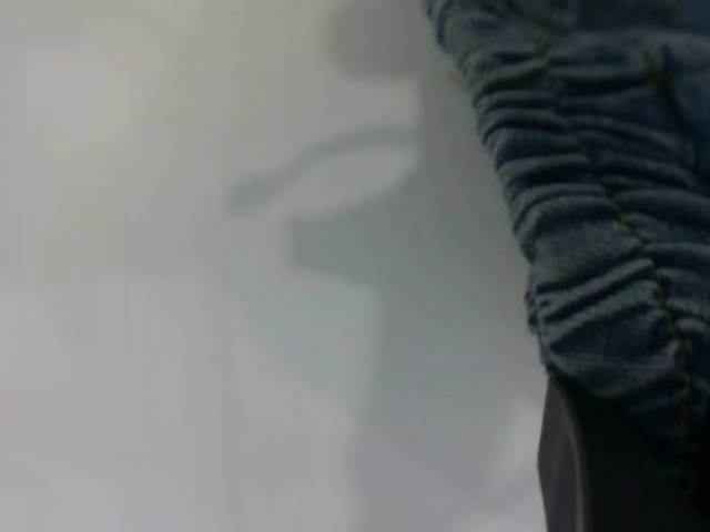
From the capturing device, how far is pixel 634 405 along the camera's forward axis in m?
0.119

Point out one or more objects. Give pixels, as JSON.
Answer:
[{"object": "waistband", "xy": [600, 222]}]

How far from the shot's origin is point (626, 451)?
0.101 m

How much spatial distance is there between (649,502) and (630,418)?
26mm

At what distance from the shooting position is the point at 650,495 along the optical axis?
0.294ft

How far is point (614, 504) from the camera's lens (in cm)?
8.7

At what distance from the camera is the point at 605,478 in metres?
0.093

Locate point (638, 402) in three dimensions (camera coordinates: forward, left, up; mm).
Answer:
(118, -48, -22)

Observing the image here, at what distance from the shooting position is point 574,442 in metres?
0.105

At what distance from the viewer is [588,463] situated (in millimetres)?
97

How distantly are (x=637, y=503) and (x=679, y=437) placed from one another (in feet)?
0.078

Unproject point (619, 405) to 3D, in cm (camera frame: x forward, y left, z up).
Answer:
(11.7, -4.4, -2.2)

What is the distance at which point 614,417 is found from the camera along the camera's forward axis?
11.1 centimetres
